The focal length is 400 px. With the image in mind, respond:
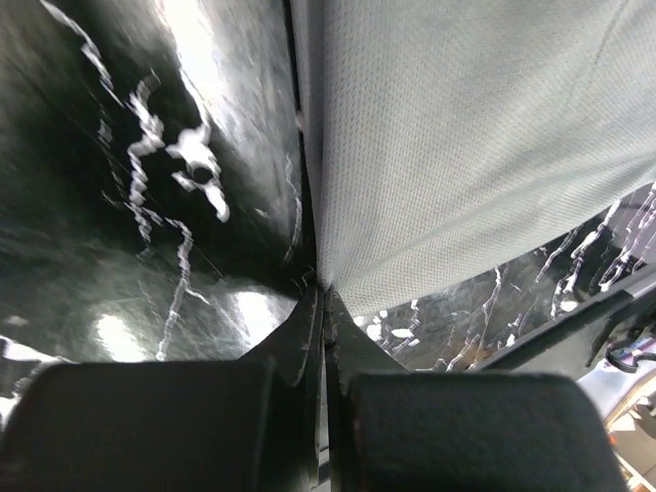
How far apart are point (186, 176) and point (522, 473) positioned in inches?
3.82

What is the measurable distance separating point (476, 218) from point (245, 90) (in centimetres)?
10.6

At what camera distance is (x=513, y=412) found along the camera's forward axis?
3.2cm

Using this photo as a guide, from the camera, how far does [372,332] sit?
10.1 cm

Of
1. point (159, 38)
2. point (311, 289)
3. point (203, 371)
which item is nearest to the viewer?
point (203, 371)

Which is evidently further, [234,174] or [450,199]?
[450,199]

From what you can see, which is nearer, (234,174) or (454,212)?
(234,174)

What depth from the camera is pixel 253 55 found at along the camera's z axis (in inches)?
3.74

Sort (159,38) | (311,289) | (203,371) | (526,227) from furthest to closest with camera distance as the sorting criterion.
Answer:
1. (526,227)
2. (311,289)
3. (159,38)
4. (203,371)

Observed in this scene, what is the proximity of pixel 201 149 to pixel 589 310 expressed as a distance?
0.37 meters

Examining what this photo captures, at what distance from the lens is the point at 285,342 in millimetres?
93

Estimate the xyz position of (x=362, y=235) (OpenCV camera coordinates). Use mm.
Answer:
(11, -5, 137)

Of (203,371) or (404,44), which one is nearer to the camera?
(203,371)

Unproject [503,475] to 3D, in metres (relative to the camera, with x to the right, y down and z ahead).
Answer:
(0.013, 0.017, 0.029)

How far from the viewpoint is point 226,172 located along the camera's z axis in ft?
0.35

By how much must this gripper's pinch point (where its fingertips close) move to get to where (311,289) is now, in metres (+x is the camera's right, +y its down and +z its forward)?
(-0.005, -0.005, -0.006)

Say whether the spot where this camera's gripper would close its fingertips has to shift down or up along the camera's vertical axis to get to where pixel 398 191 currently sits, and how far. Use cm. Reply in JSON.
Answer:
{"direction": "up", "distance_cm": 3.9}

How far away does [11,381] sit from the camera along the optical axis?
0.03 m

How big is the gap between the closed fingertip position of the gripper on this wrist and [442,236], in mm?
53

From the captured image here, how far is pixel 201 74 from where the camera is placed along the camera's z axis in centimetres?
9.2

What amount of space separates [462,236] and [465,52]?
0.238 feet

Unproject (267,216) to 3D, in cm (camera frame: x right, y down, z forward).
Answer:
(-1.9, -1.0, 12.3)

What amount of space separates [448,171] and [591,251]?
184mm

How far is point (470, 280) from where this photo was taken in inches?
8.03

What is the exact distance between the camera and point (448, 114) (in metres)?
0.12

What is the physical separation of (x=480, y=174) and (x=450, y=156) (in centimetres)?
1.9

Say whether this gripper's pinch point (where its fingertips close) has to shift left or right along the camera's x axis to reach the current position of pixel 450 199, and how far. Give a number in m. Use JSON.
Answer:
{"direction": "right", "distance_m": 0.046}
